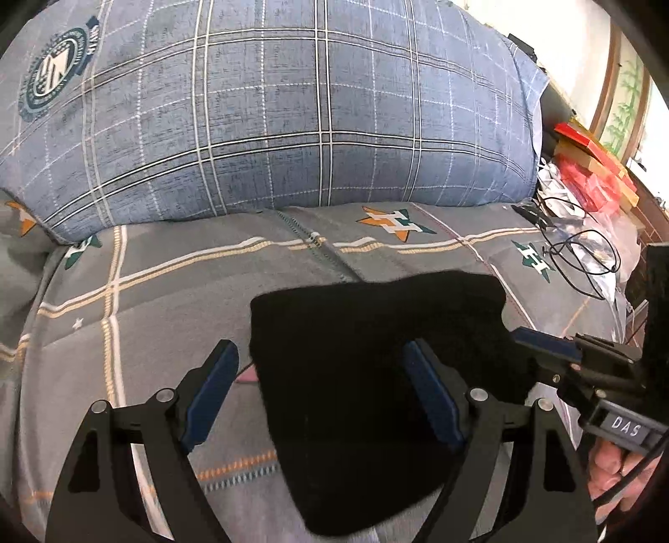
> Estimate the distance between the camera and the point at (372, 79). [metres]
0.286 m
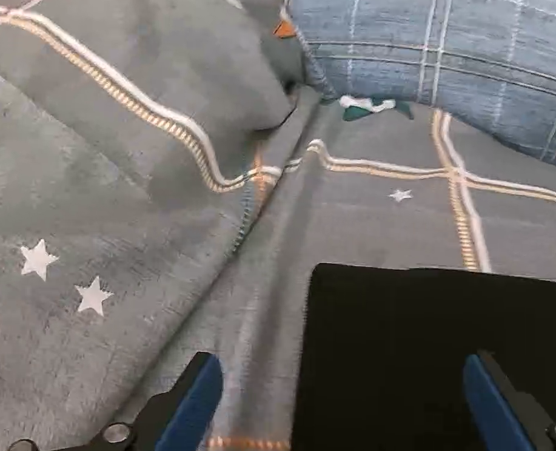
> Estimate the distance between the camera and the point at (210, 181). [metres]
0.228 m
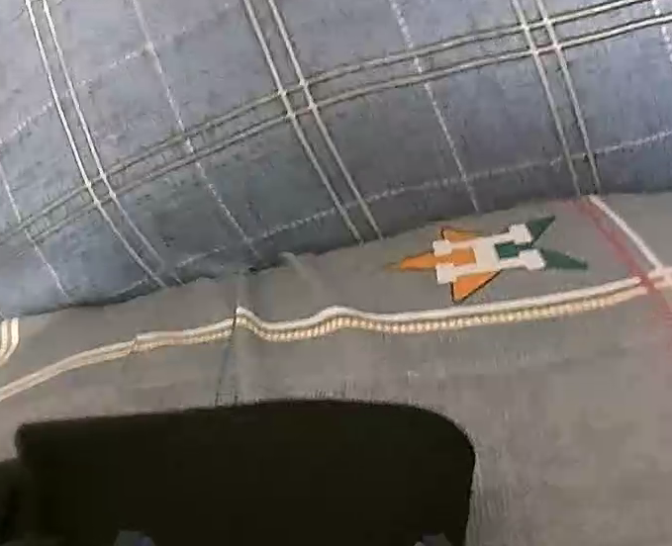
> Estimate the distance between the camera and the point at (241, 125). [metres]
0.390 m
